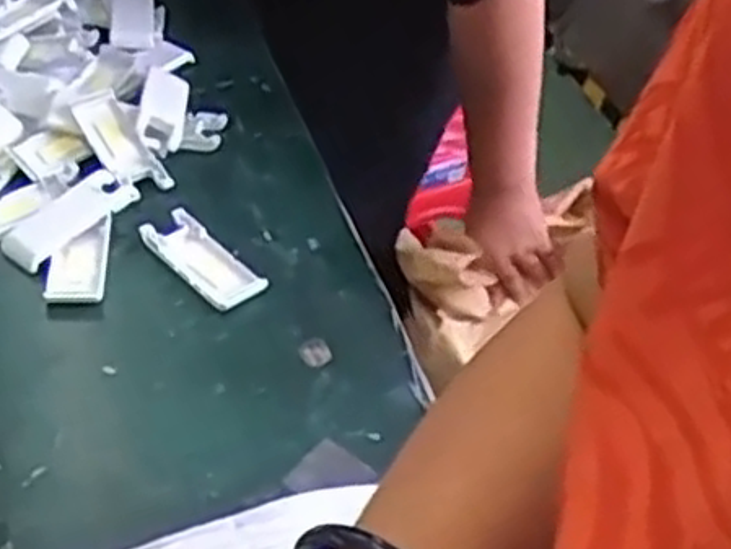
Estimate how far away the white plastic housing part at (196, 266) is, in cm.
76.1
